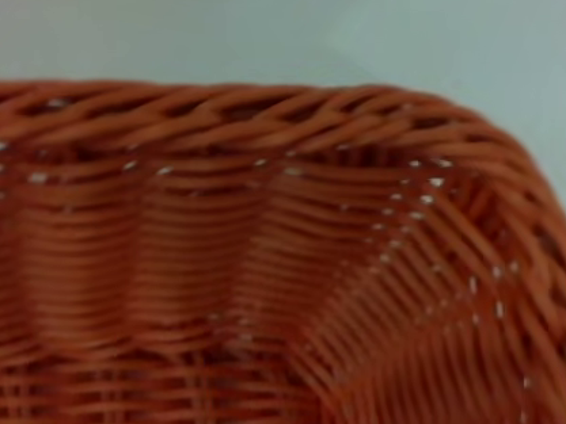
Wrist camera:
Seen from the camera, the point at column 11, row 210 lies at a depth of 16 cm.
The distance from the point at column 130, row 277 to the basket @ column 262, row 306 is 4 cm.
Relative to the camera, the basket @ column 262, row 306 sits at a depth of 20 cm.
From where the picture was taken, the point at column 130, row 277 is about 18 cm away.
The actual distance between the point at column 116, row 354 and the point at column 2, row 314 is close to 3 cm.
